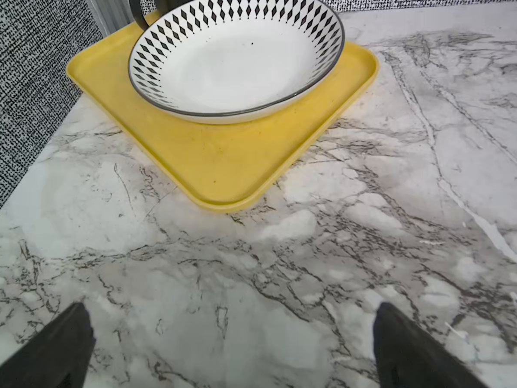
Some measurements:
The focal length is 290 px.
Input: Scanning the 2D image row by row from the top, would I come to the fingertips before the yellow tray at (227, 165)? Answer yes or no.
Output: No.
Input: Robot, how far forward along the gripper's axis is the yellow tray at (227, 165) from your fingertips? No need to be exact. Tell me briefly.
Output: 14 cm along the approach axis.
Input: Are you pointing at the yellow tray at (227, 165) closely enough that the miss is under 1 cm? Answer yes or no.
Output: No
